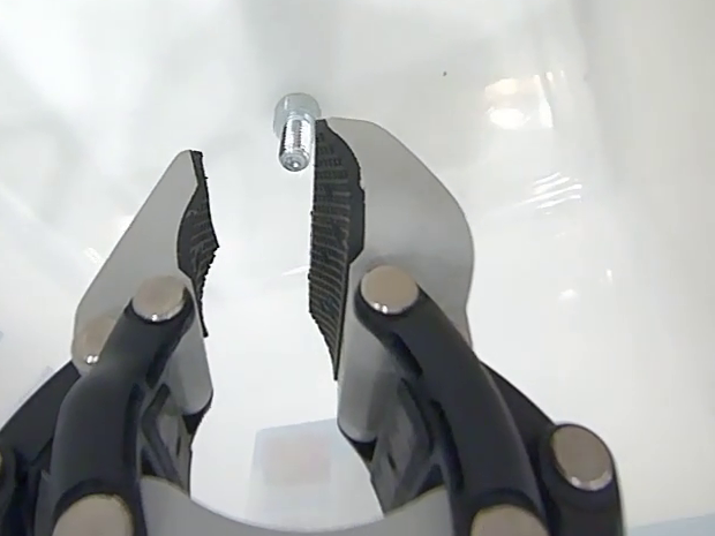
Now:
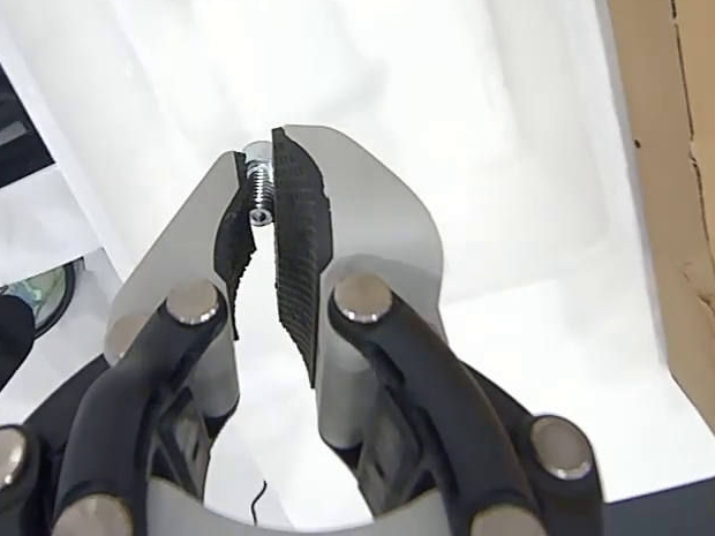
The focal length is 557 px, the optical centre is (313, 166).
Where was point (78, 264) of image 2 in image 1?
hidden
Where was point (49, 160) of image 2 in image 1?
out of view
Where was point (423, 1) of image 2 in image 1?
out of view
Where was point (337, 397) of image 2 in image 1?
on the gripper
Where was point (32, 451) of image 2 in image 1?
on the gripper
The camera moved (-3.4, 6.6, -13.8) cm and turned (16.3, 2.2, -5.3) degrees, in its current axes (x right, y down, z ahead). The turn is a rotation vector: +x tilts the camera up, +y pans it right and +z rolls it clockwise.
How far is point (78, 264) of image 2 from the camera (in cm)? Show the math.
In image 1: hidden, so can't triangulate
Depth ≈ 110.7 cm
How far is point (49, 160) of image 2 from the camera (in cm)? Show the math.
In image 1: out of view, so can't triangulate
Depth ≈ 68.6 cm
